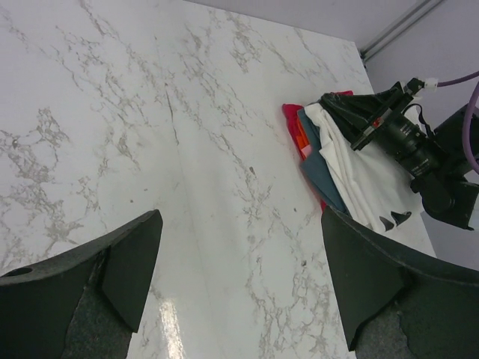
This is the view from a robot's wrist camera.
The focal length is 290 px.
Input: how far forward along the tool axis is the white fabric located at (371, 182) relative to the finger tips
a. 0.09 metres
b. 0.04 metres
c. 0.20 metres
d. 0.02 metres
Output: c. 0.20 metres
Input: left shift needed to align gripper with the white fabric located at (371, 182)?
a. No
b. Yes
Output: a. No
